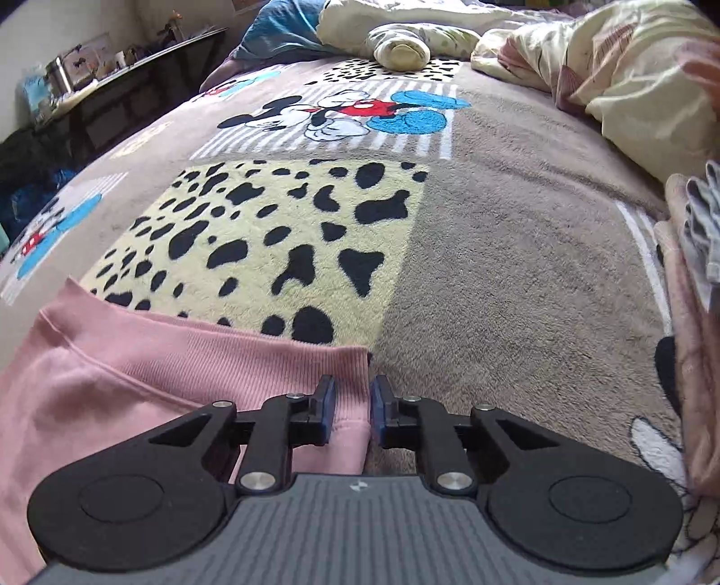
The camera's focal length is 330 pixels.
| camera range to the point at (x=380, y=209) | 23.6 centimetres. |
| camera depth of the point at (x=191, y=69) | 132.5 centimetres. |
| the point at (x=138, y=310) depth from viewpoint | 20.9 centimetres. |
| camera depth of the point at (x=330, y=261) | 21.0 centimetres. |
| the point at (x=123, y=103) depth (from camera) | 127.6 centimetres. |
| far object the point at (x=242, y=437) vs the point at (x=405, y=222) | The point at (x=405, y=222). |
